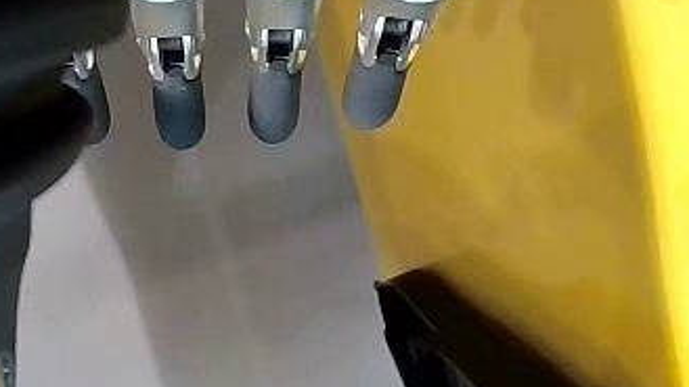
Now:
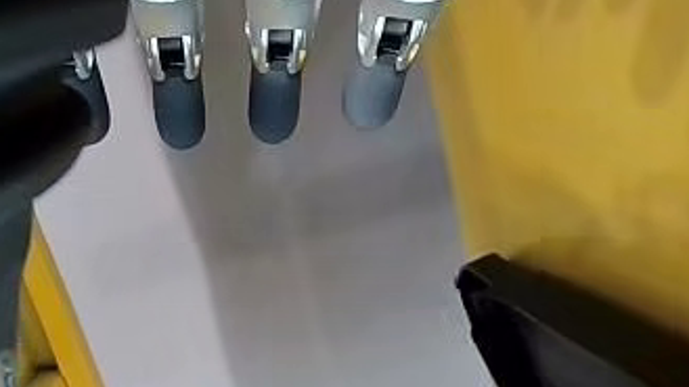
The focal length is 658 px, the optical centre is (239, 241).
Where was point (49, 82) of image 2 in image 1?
on the gripper
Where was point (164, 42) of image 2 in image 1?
on the gripper
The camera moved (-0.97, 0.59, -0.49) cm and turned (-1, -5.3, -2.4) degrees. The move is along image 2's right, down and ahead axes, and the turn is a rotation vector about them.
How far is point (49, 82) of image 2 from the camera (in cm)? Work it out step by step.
Same point in image 1: it moves with the camera, so can't triangulate
Depth by eye ≈ 5.8 cm
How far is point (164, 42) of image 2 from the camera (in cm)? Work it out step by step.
Same point in image 1: it moves with the camera, so can't triangulate
Depth by eye ≈ 16.4 cm
